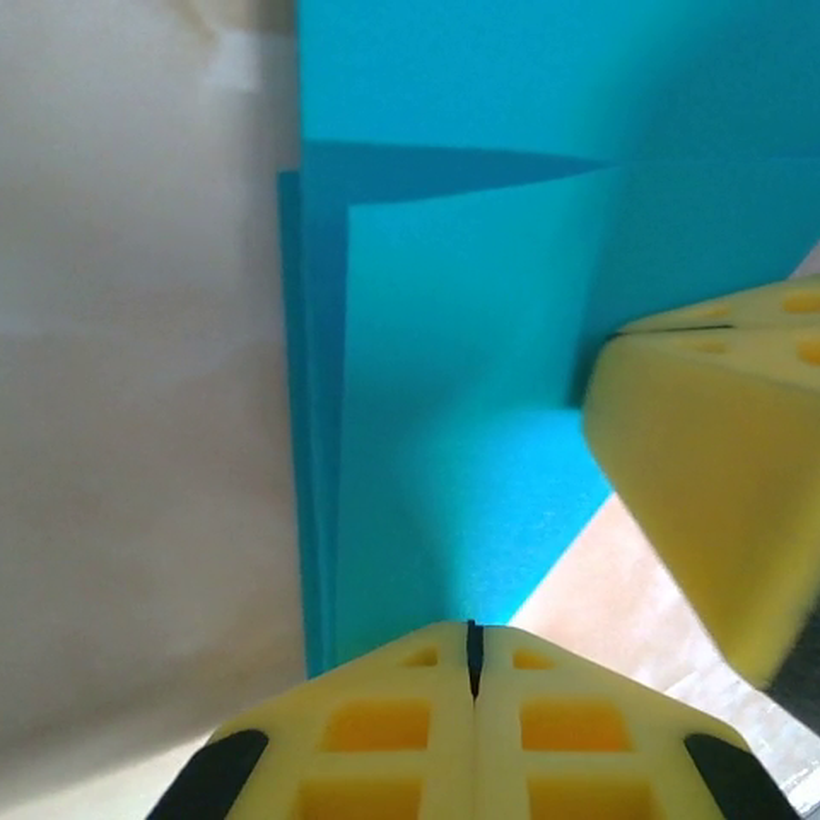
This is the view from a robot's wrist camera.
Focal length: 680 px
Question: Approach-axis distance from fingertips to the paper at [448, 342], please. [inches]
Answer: 0.2

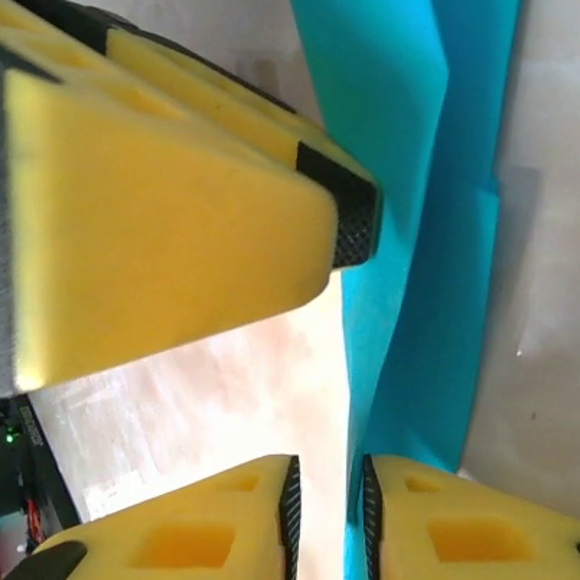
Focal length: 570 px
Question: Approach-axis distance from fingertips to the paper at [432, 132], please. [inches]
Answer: 0.8

